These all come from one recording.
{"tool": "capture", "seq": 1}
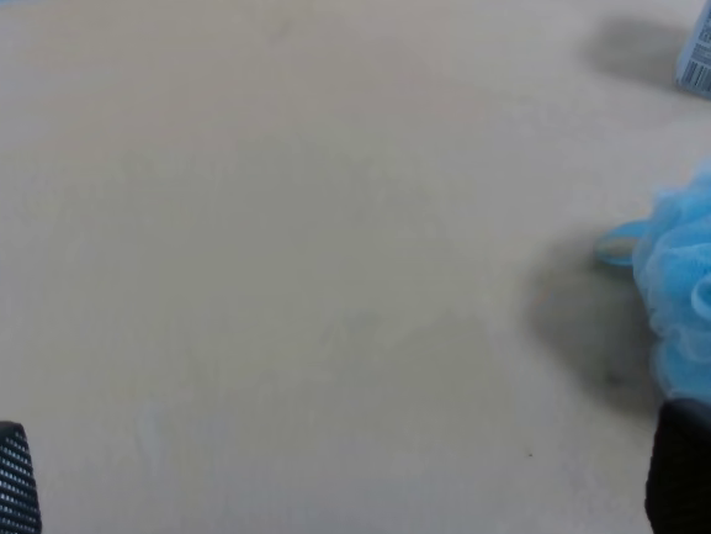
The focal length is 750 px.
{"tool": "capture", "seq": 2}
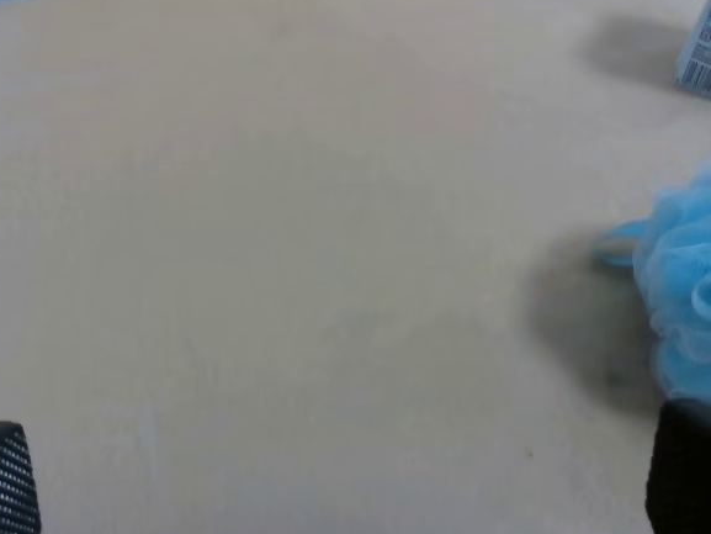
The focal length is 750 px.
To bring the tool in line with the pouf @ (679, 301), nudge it right.
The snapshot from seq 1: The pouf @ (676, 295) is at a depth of 360 millimetres.
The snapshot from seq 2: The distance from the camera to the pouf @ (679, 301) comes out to 358 millimetres.
